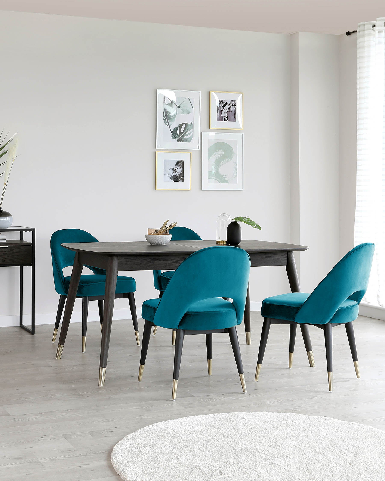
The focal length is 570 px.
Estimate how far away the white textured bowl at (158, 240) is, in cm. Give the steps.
Edge pixels: (145, 239), (171, 239)
Physical size ~ 16.5 cm
Size in pixels = 171 - 145 = 26 px
Depth = focal length * physical size / size in pixels = 570 * 16.5 / 26 = 361.7 cm
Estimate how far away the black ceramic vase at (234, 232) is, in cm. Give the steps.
Edge pixels: (233, 221), (233, 245)
Physical size ~ 16.7 cm
Size in pixels = 245 - 221 = 24 px
Depth = focal length * physical size / size in pixels = 570 * 16.7 / 24 = 396.6 cm
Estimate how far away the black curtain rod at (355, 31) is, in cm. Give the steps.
Edge pixels: (346, 35), (375, 27)
Physical size ~ 28.9 cm
Size in pixels = sqrt((375 - 346)**2 + (35 - 27)**2) = 30 px
Depth = focal length * physical size / size in pixels = 570 * 28.9 / 30 = 549.1 cm
